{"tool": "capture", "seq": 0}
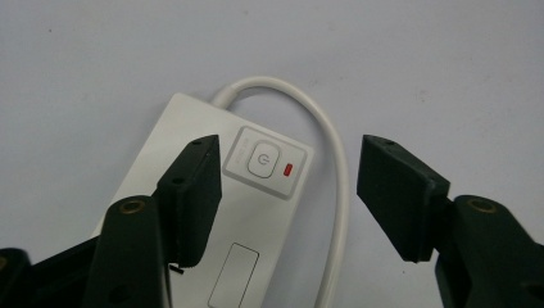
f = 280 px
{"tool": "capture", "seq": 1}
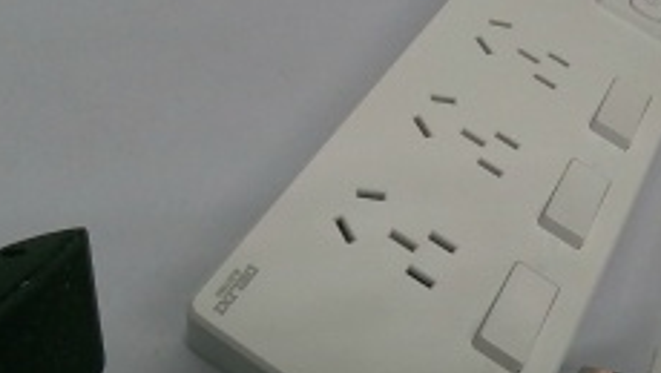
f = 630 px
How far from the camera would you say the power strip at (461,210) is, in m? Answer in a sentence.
The camera's distance to the power strip at (461,210) comes out to 0.174 metres.
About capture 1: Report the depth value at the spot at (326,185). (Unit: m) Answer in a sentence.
The spot at (326,185) appears at a camera distance of 0.172 metres.
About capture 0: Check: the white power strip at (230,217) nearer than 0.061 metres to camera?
No.
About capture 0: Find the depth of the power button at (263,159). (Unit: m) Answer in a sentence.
Relative to the camera, the power button at (263,159) sits at a depth of 0.145 metres.
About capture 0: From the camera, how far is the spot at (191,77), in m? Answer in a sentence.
The spot at (191,77) lies at roughly 0.184 metres from the camera.
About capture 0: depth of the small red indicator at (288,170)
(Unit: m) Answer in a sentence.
Relative to the camera, the small red indicator at (288,170) sits at a depth of 0.145 metres.
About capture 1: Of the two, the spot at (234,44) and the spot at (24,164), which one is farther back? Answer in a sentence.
Of the spot at (234,44) and the spot at (24,164), the one with the larger depth is the spot at (234,44).
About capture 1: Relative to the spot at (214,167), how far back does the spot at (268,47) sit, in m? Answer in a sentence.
Along the optical axis, the spot at (268,47) is offset behind the spot at (214,167) by 0.030 metres.
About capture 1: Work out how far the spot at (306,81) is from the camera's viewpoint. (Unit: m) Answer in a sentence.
Relative to the camera, the spot at (306,81) sits at a depth of 0.223 metres.
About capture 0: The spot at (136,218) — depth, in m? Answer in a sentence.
The scene depth at the spot at (136,218) is 0.066 metres.
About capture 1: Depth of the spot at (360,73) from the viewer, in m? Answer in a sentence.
Along the camera's viewing axis, the spot at (360,73) is 0.229 metres out.
